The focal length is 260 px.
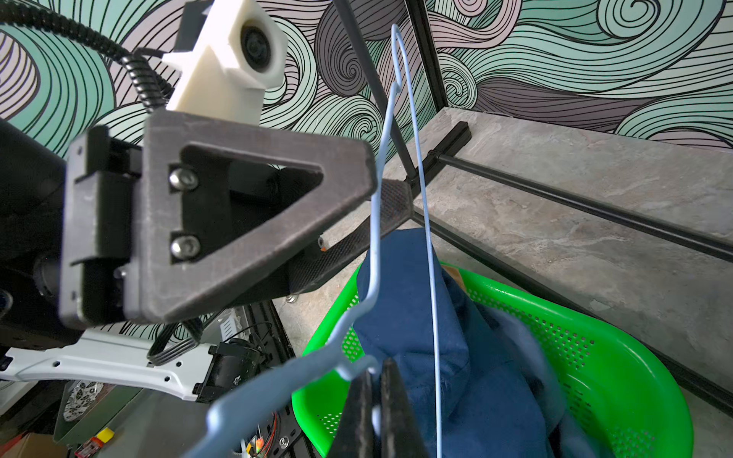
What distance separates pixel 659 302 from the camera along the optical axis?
33.2cm

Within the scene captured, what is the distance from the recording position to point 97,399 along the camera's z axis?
573 millimetres

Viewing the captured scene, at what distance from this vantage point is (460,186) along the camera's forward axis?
1.888ft

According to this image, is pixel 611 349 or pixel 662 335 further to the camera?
pixel 662 335

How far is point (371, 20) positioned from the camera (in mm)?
594

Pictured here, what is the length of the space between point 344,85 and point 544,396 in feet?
2.123

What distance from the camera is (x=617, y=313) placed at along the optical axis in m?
0.342

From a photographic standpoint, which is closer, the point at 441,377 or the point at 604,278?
the point at 441,377

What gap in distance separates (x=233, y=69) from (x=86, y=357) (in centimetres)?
40.8

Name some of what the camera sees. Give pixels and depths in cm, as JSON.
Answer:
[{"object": "basket", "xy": [615, 357], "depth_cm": 25.8}]

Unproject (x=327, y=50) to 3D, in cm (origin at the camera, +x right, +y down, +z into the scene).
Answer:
(-10.2, -36.4, 56.8)

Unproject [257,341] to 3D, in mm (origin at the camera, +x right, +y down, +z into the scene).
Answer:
(-248, 230, 550)

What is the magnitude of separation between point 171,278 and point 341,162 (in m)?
0.064

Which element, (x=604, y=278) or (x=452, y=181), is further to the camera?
(x=452, y=181)

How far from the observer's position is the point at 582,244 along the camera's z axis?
0.407 metres

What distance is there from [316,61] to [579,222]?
59.1 centimetres

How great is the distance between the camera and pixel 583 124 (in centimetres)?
54.1

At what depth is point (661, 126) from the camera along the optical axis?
1.474 ft
